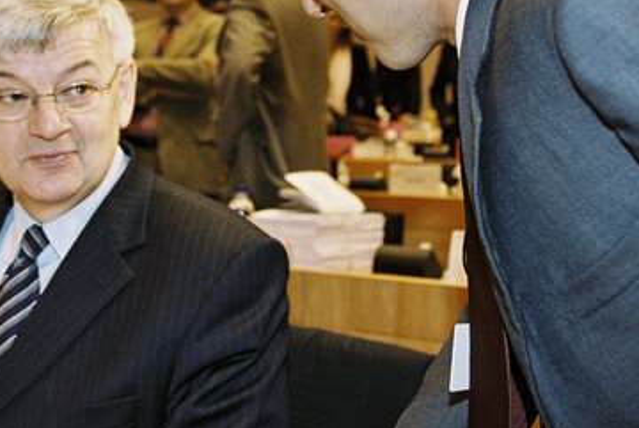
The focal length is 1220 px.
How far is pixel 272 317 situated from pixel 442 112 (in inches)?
255

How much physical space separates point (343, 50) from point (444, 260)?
3866 mm

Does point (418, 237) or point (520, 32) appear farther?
point (418, 237)

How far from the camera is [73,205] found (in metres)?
1.82

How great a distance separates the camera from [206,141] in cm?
468

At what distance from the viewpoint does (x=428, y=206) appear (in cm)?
447

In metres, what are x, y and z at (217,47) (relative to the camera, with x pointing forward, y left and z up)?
(4.38, 0.37, 0.61)

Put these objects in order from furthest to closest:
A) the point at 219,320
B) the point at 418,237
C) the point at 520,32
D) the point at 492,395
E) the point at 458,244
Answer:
the point at 418,237 > the point at 458,244 > the point at 219,320 > the point at 492,395 > the point at 520,32

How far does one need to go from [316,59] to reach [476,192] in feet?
11.2

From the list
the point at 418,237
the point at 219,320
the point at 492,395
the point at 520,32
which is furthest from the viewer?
the point at 418,237

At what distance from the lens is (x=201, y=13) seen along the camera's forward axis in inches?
189

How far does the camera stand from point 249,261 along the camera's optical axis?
1664 millimetres

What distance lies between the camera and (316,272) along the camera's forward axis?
303cm

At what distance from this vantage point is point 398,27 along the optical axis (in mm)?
1200

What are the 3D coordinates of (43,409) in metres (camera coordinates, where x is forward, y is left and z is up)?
(1.62, 0.37, -0.26)

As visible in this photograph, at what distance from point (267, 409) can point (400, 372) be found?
210 mm

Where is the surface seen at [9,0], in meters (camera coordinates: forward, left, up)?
(1.78, 0.47, 0.32)

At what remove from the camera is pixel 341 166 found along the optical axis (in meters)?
6.45

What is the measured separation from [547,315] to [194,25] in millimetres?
3813

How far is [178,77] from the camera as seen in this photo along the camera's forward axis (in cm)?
446

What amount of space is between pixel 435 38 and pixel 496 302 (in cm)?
26

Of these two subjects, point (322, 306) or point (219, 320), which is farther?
point (322, 306)

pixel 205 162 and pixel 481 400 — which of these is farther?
pixel 205 162
